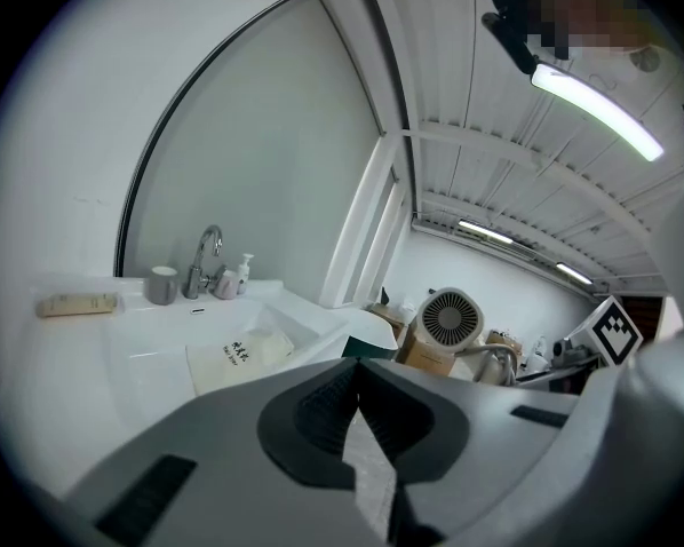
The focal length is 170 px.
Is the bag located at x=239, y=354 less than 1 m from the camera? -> yes
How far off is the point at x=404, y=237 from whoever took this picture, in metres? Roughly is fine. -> roughly 4.15 m
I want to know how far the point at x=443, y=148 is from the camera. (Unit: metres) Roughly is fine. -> roughly 1.89 m
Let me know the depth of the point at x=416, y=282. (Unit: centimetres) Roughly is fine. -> roughly 443 cm
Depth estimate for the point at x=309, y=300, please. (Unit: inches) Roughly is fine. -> roughly 65 in
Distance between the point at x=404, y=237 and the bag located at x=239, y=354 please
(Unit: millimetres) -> roughly 4306 mm
